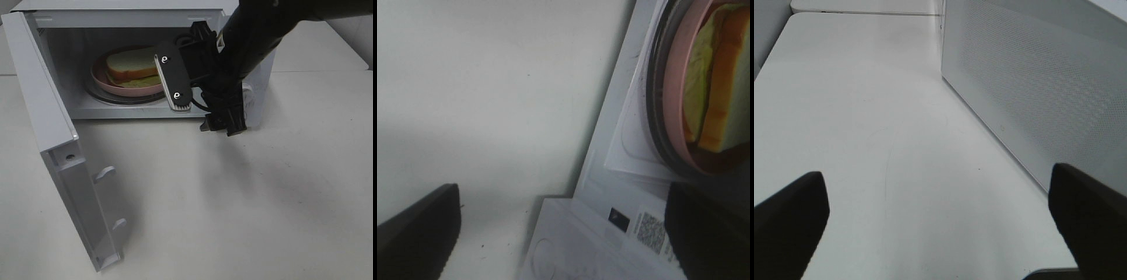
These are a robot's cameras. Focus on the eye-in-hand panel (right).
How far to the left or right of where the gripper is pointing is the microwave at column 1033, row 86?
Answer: Right by 11.5 cm.
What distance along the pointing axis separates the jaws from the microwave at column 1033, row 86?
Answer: 23.1 cm.
